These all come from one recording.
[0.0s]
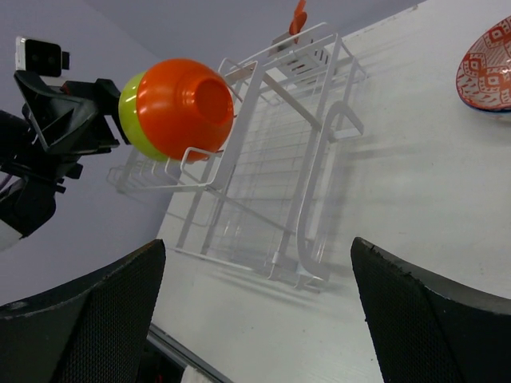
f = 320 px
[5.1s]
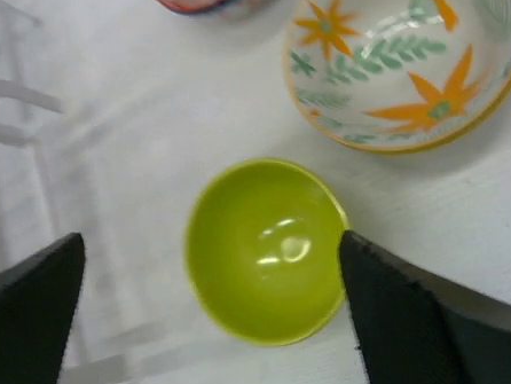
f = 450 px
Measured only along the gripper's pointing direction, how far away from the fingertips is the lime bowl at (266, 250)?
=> 0.076 m.
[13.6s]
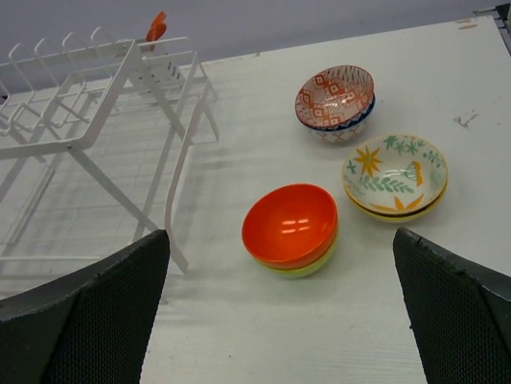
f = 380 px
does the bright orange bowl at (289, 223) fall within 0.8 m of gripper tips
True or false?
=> True.
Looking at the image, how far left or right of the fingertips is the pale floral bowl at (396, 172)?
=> 0.148 m right.
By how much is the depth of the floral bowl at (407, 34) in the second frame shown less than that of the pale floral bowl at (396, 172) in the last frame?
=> 0.221 m.
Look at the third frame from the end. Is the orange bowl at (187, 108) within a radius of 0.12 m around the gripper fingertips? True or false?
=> False.
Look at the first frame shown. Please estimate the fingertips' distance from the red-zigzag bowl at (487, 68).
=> 0.389 m.
